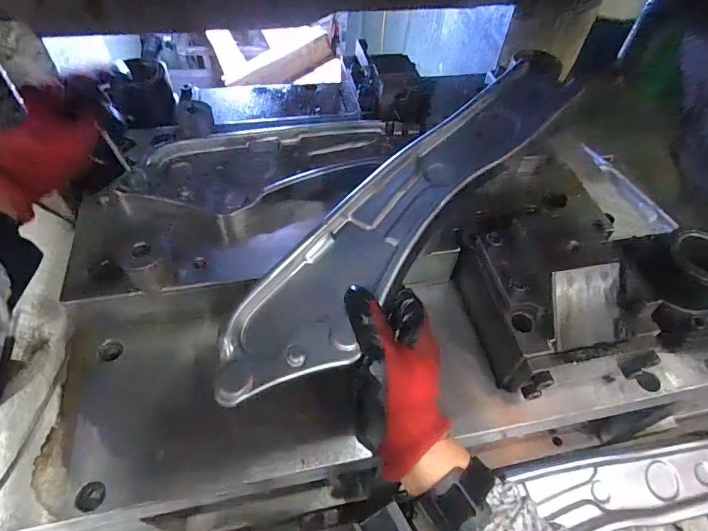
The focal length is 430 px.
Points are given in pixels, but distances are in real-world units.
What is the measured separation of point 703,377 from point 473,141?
32.0 cm

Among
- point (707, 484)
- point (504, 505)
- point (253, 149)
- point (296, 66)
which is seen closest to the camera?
point (504, 505)

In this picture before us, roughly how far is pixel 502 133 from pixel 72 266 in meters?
0.42

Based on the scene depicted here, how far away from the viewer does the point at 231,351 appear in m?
0.37

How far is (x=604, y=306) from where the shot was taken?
361mm

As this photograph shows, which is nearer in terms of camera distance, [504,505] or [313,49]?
[504,505]

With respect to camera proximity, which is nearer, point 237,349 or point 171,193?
point 237,349

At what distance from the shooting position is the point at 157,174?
1.447 feet

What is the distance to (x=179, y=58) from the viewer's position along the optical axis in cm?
143.0

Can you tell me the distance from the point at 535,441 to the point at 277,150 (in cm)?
48.8

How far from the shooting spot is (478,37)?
0.93 metres

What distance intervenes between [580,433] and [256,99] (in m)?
0.66

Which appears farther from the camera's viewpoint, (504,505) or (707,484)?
(707,484)

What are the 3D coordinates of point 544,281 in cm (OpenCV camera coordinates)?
(15.7, 1.3, 35.7)

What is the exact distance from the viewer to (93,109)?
354mm

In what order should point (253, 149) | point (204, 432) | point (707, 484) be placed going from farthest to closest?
point (707, 484)
point (253, 149)
point (204, 432)

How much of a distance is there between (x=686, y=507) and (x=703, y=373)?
222 millimetres

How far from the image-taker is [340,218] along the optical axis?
0.41 metres

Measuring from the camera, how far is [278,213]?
17.40 inches

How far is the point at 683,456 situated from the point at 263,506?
0.52 meters

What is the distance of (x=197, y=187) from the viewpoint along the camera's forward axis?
0.43m

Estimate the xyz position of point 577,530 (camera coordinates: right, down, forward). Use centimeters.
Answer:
(25.4, 30.0, 49.0)

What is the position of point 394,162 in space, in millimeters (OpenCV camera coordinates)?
(39, -100, 420)
